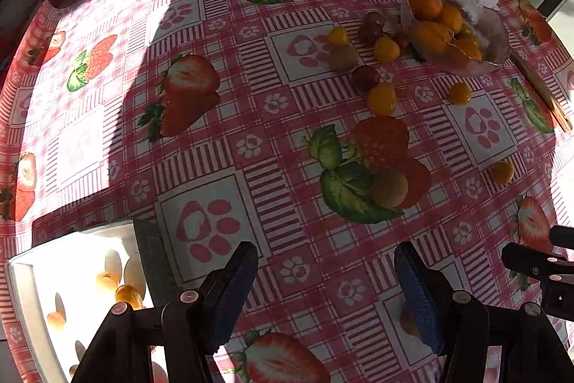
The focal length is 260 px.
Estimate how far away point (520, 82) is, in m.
0.240
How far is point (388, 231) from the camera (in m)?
0.175
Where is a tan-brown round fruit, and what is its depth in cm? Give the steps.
Pixel: (389, 188)
Opposite edges: (382, 207), (395, 169)
Apparent span = sqrt((395 - 382)^2 + (207 - 169)^2) = 40 px
Physical span: about 2.6 cm
Depth = focal length * physical span / apparent span = 260 * 2.6 / 40 = 16.9 cm
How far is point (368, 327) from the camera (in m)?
0.155
